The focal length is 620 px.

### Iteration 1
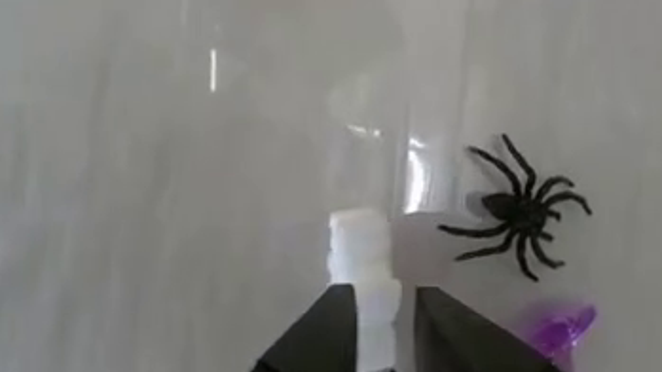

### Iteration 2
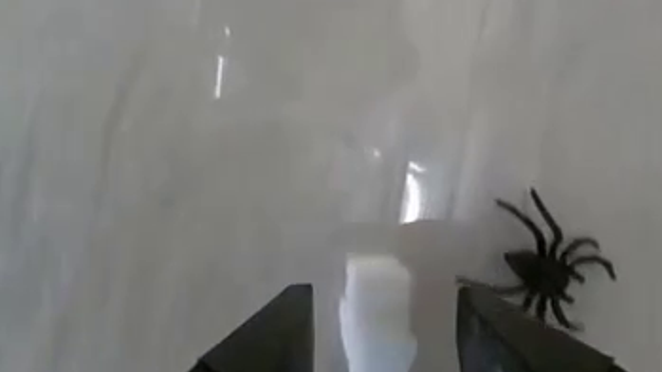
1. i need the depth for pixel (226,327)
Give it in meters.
It's 0.124m away.
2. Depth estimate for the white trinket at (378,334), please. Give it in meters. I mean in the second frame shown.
Roughly 0.127m from the viewpoint.
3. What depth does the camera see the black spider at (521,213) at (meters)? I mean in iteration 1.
Looks like 0.139m.
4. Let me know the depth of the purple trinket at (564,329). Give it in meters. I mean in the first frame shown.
The camera is 0.141m from the purple trinket at (564,329).
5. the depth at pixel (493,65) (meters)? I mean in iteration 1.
0.139m or so.
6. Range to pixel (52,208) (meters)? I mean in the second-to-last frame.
Maybe 0.126m.
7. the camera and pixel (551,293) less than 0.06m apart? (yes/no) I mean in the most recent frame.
No.
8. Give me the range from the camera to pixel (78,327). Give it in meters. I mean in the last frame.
Depth: 0.119m.
